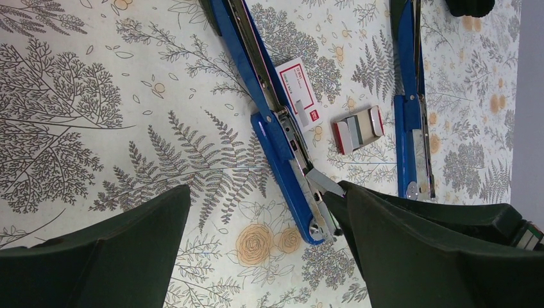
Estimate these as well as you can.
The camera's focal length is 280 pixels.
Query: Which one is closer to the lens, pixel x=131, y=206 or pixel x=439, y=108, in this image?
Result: Pixel x=131, y=206.
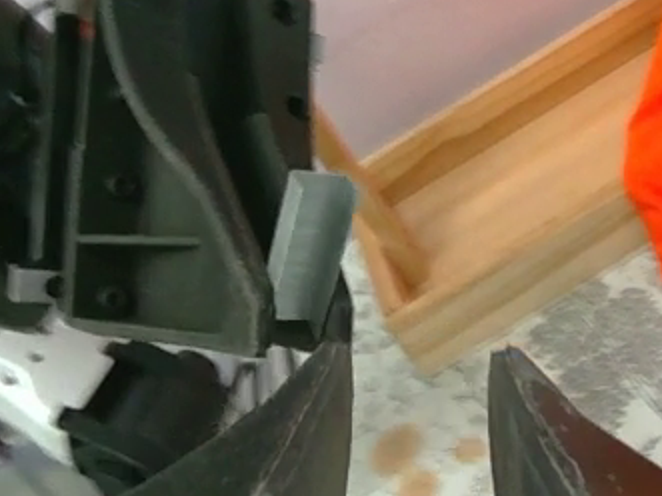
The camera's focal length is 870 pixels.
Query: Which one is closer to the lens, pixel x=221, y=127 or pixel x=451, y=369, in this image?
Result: Pixel x=221, y=127.
